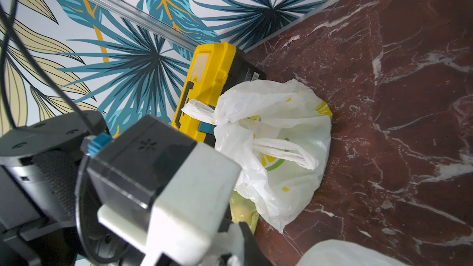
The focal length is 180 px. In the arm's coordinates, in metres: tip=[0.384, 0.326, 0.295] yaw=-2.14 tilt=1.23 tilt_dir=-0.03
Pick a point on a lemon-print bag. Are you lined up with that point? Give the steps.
Lemon-print bag: at (271, 118)
Where the gripper would land if lowered vertically: (392, 231)
Error right in the image ≈ -0.074 m
Error up in the image ≈ 0.158 m
Image right, in the arm's axes = (cos(yaw), sin(yaw)) = (cos(-2.14), sin(-2.14)) = (-0.539, -0.842)
Image up, in the arm's axes = (-sin(yaw), cos(yaw)) = (0.842, -0.539)
Move = error right × image right + error up × image up = -0.074 × (-0.539, -0.842) + 0.158 × (0.842, -0.539) = (0.173, -0.023) m
Goal = tip + move = (0.384, 0.326) + (0.173, -0.023) = (0.557, 0.303) m
Distance to move = √(0.173² + (-0.023)²) = 0.175 m
Lined up (within 0.02 m)? 0.175 ≥ 0.02, so no
